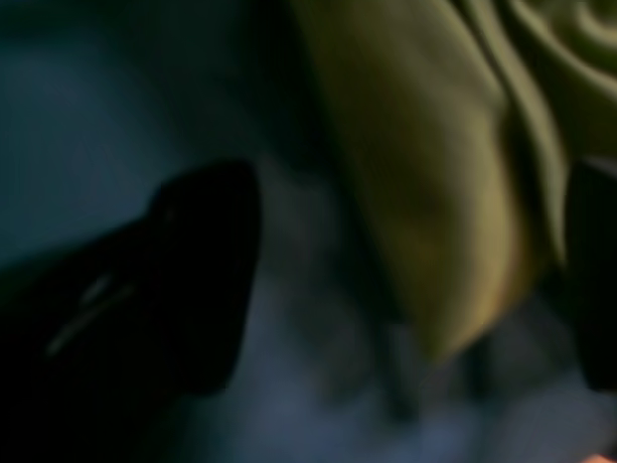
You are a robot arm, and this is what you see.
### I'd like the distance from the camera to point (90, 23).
Around 121 mm.

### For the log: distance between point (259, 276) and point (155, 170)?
Around 31 mm, point to point.

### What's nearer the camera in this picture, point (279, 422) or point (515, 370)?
I'd say point (279, 422).

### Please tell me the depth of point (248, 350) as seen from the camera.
130 mm or so.

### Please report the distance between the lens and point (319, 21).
Somewhere near 119 mm.

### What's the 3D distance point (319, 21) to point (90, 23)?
approx 45 mm

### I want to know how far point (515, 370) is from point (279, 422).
Around 75 mm, point to point.

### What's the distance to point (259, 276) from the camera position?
Close to 131 mm.

